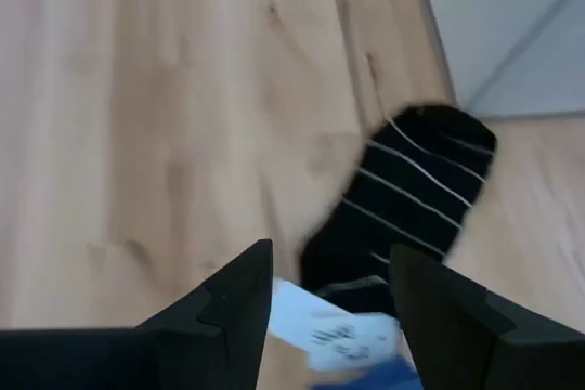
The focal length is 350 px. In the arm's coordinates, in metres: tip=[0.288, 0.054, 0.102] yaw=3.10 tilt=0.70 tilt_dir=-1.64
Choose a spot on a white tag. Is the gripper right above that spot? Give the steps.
White tag: at (330, 324)
Going straight down, the gripper lands at: (314, 286)
Offset right in the image ≈ 0.008 m
Offset up in the image ≈ -0.021 m
Image right, in the arm's axes = (cos(yaw), sin(yaw)) = (cos(3.10), sin(3.10)) = (-0.999, 0.042)
Image up, in the arm's axes = (-sin(yaw), cos(yaw)) = (-0.042, -0.999)
Move = offset right × image right + offset up × image up = 0.008 × (-0.999, 0.042) + (-0.021) × (-0.042, -0.999) = (-0.007, 0.021) m
Goal = tip + move = (0.288, 0.054) + (-0.007, 0.021) = (0.281, 0.075) m
Distance to move = √((-0.007)² + 0.021²) = 0.022 m
Lined up (within 0.02 m)? 0.022 ≥ 0.02, so no
